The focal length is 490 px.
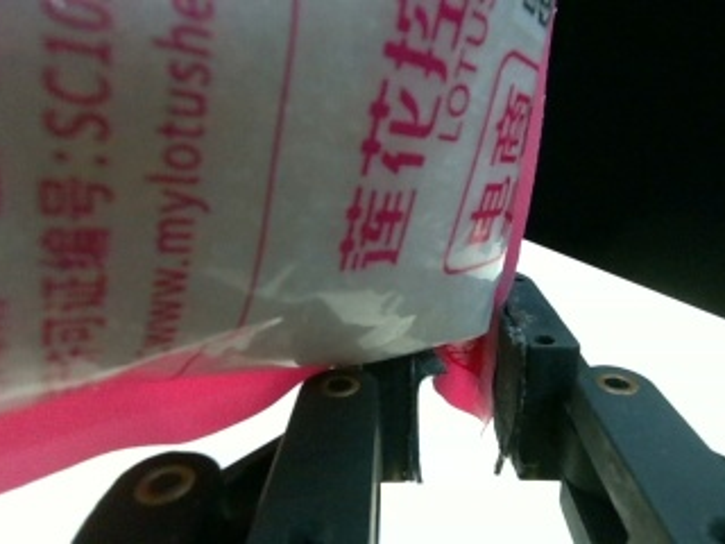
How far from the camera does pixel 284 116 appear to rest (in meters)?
0.049

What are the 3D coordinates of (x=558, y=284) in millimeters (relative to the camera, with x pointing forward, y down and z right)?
(262, 7, 108)

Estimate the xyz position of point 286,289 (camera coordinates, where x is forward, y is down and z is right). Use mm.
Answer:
(62, 2, -9)

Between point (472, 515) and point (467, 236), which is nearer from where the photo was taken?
point (467, 236)

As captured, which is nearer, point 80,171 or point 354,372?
point 80,171

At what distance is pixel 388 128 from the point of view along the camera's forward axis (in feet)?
0.181

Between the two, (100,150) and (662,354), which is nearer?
(100,150)

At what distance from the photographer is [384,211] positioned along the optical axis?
0.202 feet

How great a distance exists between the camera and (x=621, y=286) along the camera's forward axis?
261mm

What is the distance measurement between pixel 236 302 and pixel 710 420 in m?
0.200

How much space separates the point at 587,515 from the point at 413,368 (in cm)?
3.3

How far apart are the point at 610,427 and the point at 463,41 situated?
50 mm

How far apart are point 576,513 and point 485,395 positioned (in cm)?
2.6

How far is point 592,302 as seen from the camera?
24.7 cm

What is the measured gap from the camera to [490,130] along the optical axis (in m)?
0.063

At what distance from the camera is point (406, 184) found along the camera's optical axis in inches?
2.40

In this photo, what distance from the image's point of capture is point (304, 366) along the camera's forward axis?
7.6 cm

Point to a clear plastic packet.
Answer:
[209, 171]
